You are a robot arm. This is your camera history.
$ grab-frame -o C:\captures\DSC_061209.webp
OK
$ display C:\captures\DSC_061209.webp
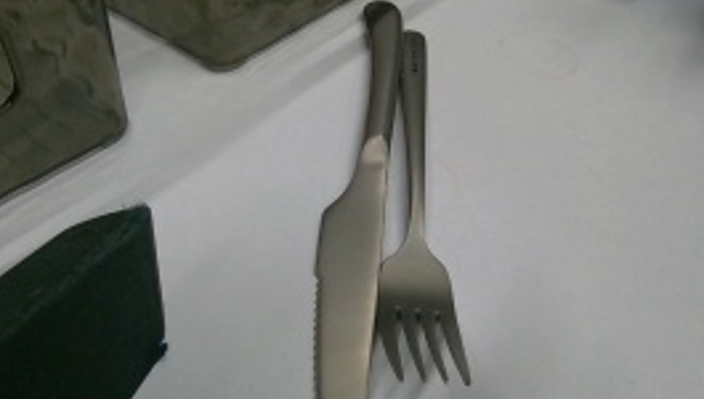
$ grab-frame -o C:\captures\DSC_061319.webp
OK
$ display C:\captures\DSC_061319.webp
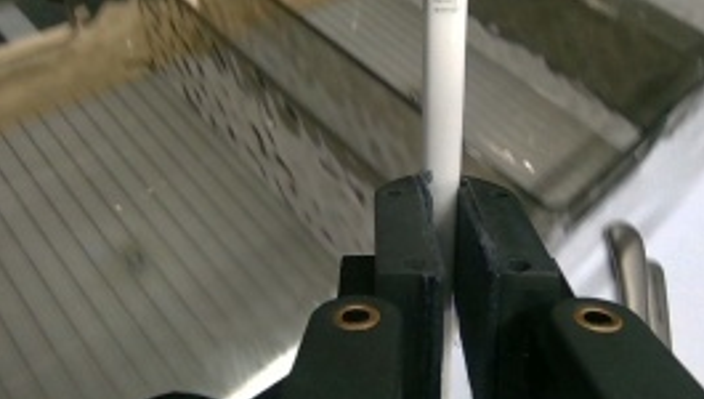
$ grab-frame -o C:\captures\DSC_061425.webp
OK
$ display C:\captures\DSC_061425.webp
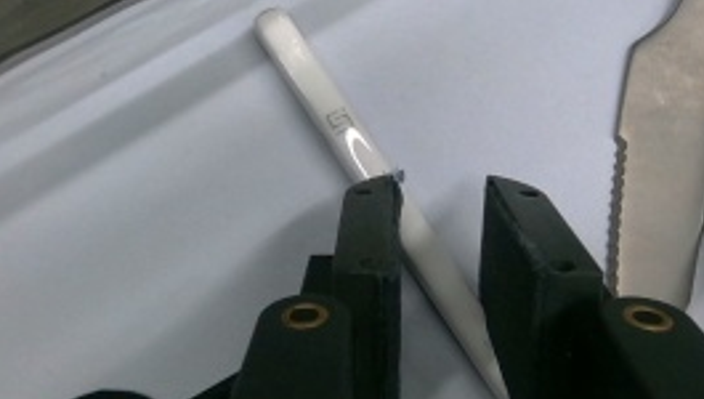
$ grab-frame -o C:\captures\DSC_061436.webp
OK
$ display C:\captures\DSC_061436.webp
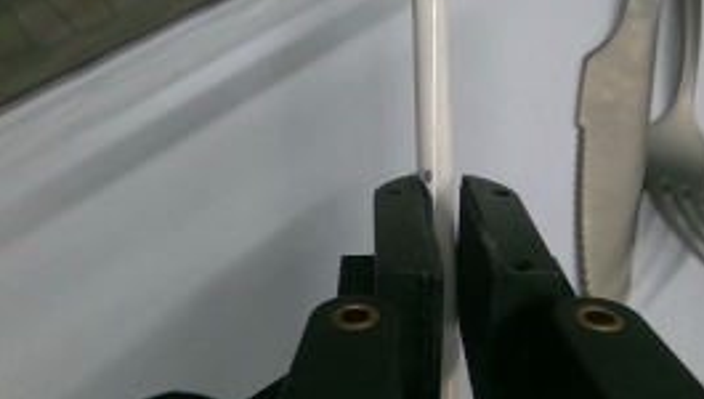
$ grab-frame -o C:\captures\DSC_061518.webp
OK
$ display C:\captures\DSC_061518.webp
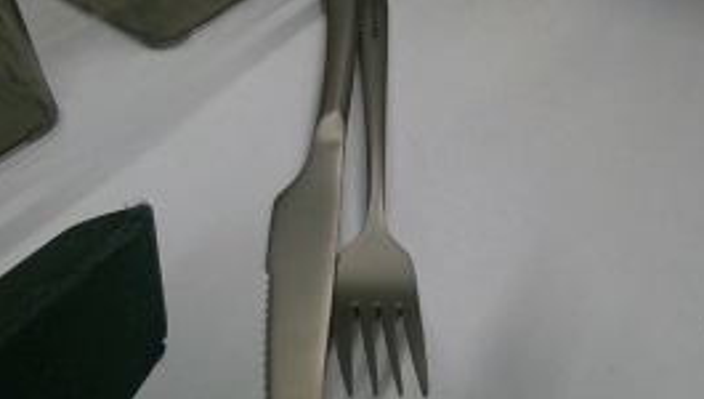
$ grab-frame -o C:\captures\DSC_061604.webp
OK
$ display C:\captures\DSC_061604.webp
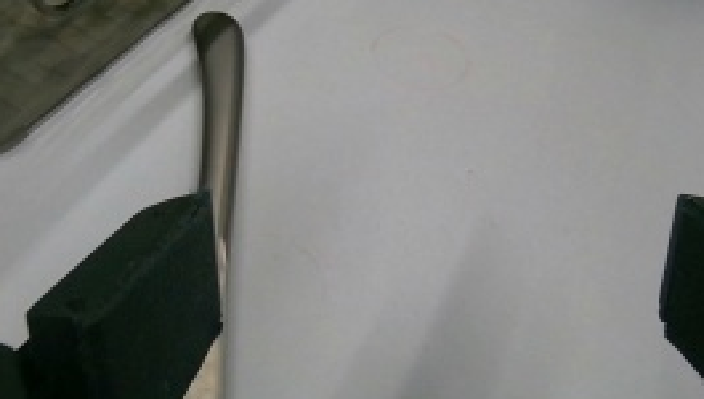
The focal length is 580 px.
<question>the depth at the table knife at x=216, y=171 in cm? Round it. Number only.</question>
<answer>18</answer>
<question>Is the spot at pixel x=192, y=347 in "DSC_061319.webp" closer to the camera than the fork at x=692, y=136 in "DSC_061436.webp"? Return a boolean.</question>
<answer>false</answer>
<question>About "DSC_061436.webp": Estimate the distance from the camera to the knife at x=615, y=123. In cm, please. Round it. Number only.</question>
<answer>16</answer>
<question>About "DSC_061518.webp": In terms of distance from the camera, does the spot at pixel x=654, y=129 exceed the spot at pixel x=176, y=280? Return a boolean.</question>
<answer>true</answer>
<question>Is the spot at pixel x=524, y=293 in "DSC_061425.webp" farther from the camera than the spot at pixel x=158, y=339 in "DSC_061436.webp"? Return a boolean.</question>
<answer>false</answer>
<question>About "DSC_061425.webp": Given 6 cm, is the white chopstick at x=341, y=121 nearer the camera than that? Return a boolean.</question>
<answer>false</answer>
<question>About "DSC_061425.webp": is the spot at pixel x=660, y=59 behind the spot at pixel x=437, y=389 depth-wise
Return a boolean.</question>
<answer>true</answer>
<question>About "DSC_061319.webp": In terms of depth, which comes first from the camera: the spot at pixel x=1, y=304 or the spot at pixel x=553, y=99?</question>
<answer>spot at pixel x=1, y=304</answer>
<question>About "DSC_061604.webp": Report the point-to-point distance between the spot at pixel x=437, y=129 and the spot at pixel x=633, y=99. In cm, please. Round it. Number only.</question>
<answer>9</answer>
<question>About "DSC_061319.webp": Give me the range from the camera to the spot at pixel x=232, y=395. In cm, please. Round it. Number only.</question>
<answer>24</answer>
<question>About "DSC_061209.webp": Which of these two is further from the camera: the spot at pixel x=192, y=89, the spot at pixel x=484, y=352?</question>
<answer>spot at pixel x=192, y=89</answer>
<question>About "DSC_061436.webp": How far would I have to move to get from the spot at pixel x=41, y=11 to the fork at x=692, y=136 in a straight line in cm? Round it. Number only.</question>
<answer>18</answer>
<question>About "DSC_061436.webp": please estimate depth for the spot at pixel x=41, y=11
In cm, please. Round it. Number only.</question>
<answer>13</answer>
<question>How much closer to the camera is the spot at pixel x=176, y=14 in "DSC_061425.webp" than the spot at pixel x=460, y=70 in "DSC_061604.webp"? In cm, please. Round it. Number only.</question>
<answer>9</answer>
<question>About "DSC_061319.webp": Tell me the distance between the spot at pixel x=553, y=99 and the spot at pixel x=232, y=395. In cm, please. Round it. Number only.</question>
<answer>27</answer>
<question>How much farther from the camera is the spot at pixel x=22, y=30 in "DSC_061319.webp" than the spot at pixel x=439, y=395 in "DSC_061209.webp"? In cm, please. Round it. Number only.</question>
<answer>14</answer>
